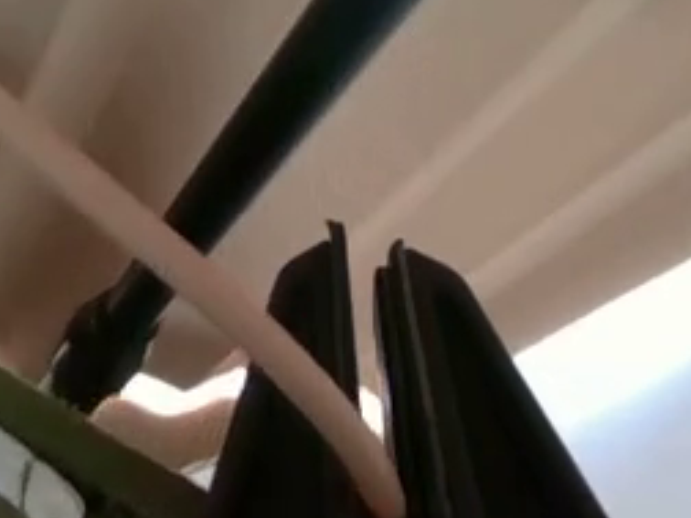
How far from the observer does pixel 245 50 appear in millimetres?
598

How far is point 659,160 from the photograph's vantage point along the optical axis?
0.825 metres

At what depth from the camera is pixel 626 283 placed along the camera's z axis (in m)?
0.995

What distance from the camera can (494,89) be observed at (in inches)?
28.05

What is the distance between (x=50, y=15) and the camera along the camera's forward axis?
1.775 ft

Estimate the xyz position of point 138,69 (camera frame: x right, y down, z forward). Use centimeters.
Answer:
(-13.7, -12.5, 59.5)

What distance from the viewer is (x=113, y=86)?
1.989ft

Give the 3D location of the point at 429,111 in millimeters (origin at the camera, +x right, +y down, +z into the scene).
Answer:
(67, -118, 729)

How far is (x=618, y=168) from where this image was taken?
0.834 metres

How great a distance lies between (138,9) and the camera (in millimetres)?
550

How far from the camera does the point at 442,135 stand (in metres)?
0.763

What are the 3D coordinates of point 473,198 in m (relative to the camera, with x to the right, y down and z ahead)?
(0.120, -0.056, 0.855)
